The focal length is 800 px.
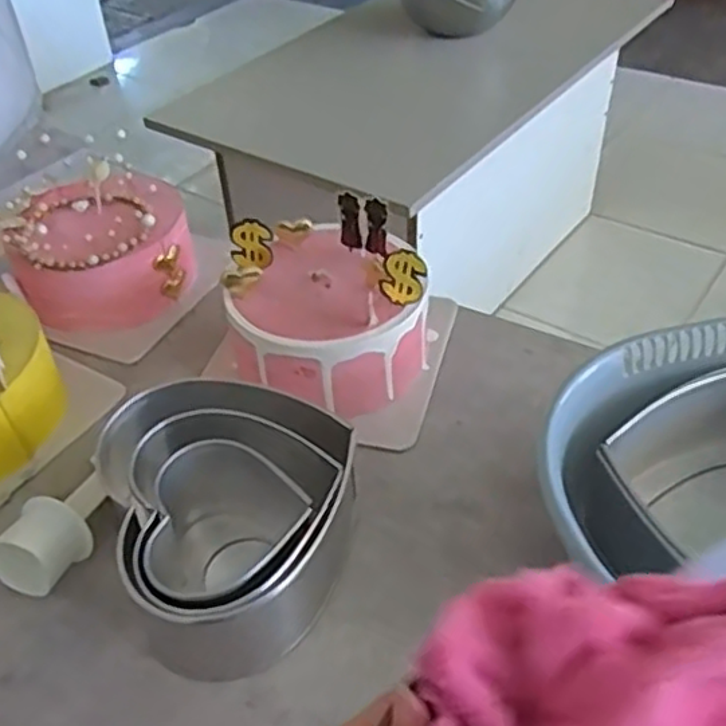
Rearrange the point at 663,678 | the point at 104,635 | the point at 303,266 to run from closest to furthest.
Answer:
the point at 663,678, the point at 104,635, the point at 303,266

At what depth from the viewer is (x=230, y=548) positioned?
607 millimetres

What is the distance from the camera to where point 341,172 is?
57.43 inches

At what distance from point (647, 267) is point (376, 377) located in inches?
44.26

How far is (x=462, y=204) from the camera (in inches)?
47.90

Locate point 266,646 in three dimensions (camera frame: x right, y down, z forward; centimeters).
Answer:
(-6.5, 19.1, 53.6)

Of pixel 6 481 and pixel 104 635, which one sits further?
pixel 6 481

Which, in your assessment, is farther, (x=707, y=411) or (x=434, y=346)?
(x=434, y=346)

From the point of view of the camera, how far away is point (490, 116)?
1455 mm

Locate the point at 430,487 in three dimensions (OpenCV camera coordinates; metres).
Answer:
(0.053, 0.099, 0.633)

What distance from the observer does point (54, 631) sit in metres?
0.552

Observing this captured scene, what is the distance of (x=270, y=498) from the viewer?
0.616m

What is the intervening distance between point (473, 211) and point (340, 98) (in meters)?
0.357

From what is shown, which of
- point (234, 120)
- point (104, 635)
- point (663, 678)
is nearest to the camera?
point (663, 678)

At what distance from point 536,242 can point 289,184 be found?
19.64 inches

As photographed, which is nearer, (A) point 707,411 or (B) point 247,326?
(A) point 707,411

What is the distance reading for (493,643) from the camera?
0.781 feet

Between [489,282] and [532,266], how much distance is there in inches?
7.54

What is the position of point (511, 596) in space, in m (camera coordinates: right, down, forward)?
(0.045, 0.071, 0.241)

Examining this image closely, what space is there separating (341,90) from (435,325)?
78.9 centimetres

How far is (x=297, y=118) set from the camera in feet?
4.603

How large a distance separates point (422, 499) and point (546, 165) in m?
0.923

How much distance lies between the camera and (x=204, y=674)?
1.741ft
